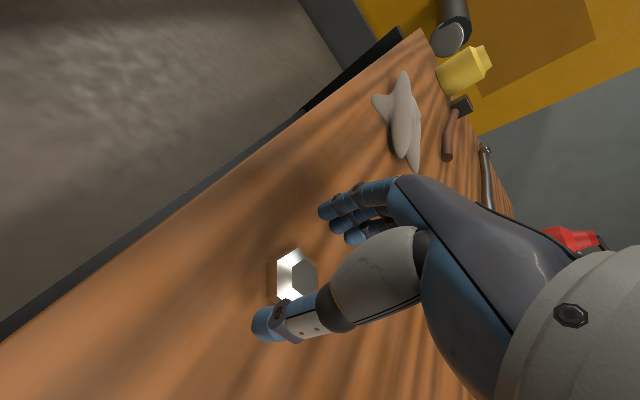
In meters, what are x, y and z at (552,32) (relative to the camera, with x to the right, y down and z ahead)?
(1.460, -1.052, 1.550)

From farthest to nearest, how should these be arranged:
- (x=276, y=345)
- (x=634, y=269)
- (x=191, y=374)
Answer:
1. (x=276, y=345)
2. (x=191, y=374)
3. (x=634, y=269)

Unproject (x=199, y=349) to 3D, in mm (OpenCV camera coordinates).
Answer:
(-60, 75, 123)

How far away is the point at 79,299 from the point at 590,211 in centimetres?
532.5

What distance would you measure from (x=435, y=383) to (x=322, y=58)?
215.3cm

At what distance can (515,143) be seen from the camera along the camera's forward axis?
347.1cm

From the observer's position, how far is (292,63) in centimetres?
164.6

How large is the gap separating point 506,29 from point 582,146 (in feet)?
8.856

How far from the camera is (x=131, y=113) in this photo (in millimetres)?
862

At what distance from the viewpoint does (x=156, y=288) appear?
11.9 cm

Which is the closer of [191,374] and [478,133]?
[191,374]

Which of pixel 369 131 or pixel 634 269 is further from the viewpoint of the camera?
pixel 369 131

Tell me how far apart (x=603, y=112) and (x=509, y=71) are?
2339 millimetres

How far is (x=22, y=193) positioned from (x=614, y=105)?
15.847 feet

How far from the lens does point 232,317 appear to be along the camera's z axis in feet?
0.456

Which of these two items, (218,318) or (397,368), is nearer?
(218,318)

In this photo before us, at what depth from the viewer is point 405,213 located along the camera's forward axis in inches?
3.70

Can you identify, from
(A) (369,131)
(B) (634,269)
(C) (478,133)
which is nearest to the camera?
(B) (634,269)

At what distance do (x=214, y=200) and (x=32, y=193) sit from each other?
2.735ft

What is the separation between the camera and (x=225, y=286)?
0.142 metres

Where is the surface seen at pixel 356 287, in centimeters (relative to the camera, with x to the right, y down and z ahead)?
(1.2, 2.9, 8.1)

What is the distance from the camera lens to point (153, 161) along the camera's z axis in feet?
2.831

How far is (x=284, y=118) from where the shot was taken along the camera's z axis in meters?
1.417
